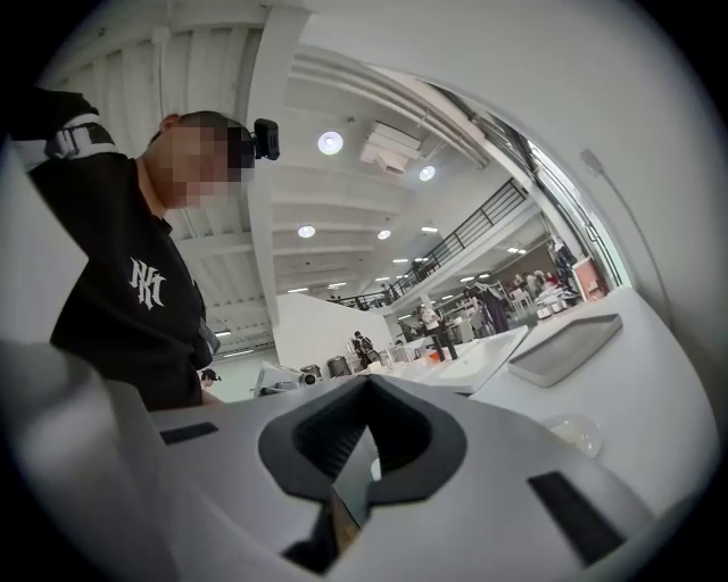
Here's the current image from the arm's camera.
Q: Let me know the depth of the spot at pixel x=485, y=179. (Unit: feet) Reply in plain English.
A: In camera coordinates, the spot at pixel x=485, y=179 has a depth of 12.8 feet.
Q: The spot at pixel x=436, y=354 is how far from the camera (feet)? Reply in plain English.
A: The depth of the spot at pixel x=436, y=354 is 3.8 feet.
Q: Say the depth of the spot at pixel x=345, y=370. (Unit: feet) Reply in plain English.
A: The z-distance from the camera to the spot at pixel x=345, y=370 is 14.0 feet.
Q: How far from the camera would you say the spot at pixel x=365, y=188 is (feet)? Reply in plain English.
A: The range from the camera to the spot at pixel x=365, y=188 is 15.0 feet.
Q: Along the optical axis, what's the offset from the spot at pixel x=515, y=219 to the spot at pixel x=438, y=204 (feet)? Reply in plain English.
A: The spot at pixel x=438, y=204 is more remote from the camera than the spot at pixel x=515, y=219 by 5.0 feet.
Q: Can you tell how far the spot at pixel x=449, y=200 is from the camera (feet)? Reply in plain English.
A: The camera sees the spot at pixel x=449, y=200 at a depth of 16.1 feet.
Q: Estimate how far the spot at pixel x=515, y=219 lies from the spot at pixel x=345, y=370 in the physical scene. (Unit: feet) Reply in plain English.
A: The spot at pixel x=345, y=370 and the spot at pixel x=515, y=219 sit about 20.5 feet from each other.
